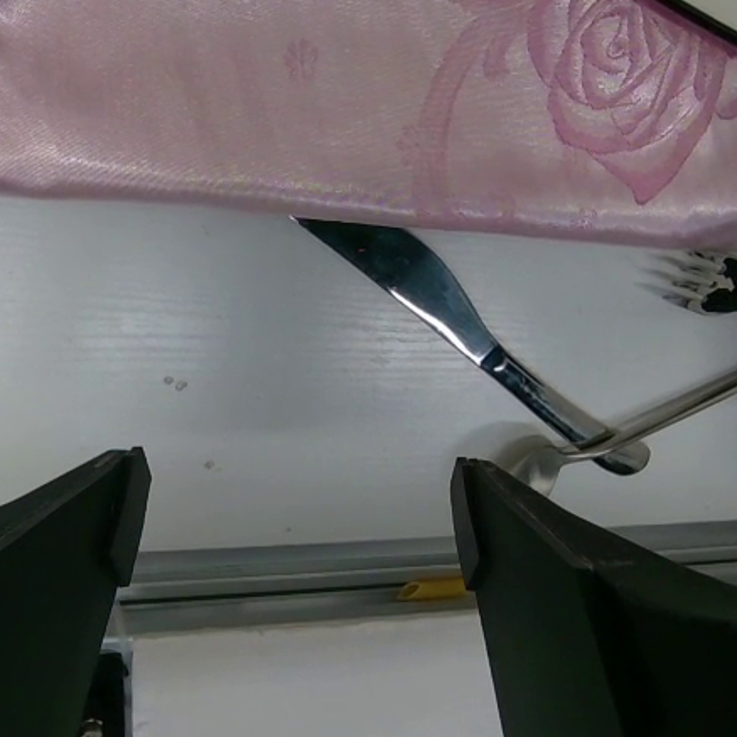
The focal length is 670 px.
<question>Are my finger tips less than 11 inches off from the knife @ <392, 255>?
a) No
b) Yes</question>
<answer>b</answer>
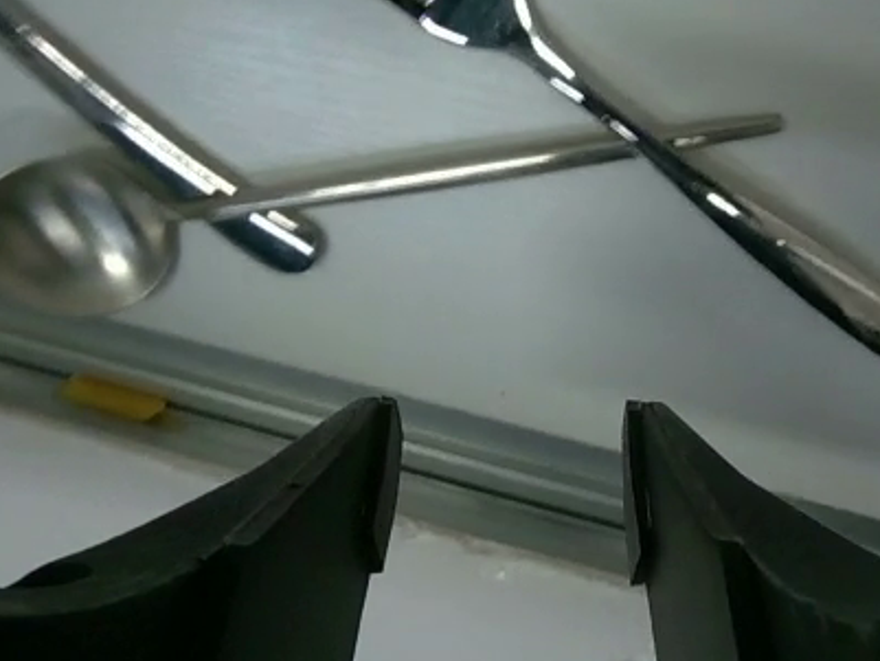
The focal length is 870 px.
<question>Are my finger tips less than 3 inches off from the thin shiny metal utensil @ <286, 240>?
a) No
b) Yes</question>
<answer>a</answer>
